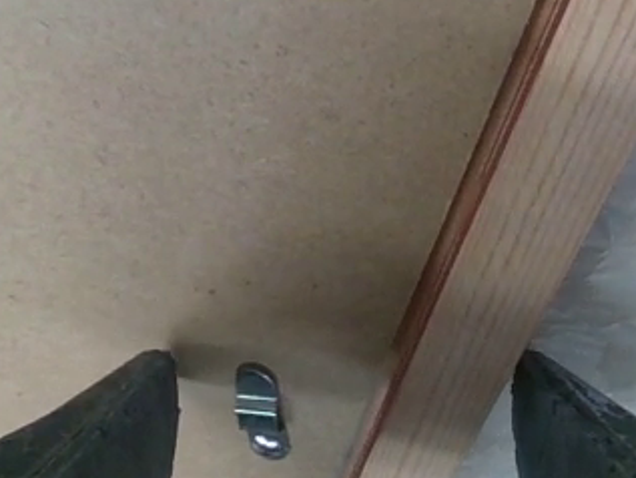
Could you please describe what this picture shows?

Two dark gripper fingers reach in over a flat brown board with a small metal clip on it, beside a strip of light wood with a reddish-brown edge.

Who is nearer to the camera, the spot at pixel (171,338) or the frame rail at (612,91)?

the frame rail at (612,91)

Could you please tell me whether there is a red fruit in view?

No, there is no red fruit in view.

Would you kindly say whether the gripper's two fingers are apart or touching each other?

Apart

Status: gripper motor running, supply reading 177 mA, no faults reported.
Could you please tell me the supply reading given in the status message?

The supply reading is 177 mA.

